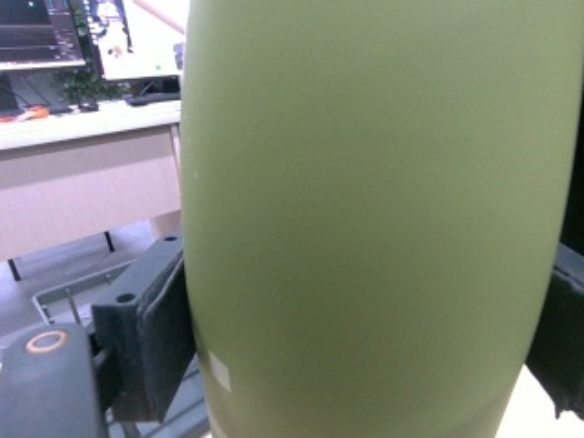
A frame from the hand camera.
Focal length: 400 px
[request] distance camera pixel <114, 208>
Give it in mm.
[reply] 1529 millimetres from the camera.
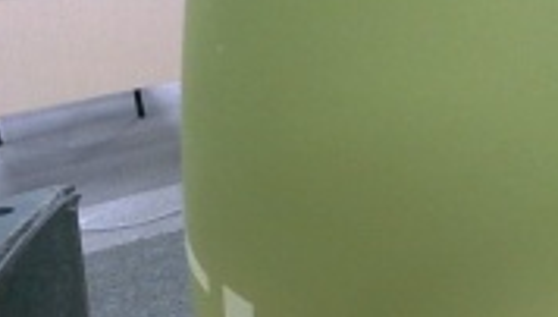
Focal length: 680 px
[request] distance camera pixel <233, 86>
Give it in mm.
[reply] 76 millimetres from the camera.
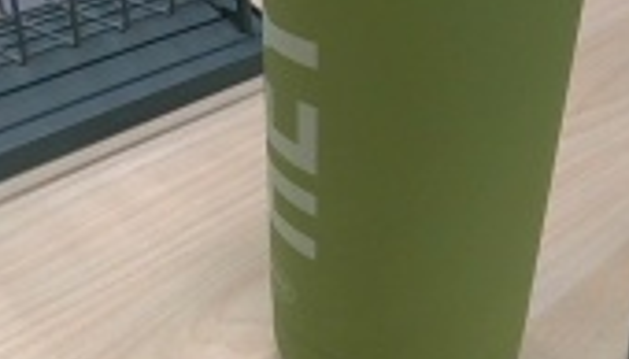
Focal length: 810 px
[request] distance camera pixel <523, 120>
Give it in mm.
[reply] 178 millimetres from the camera.
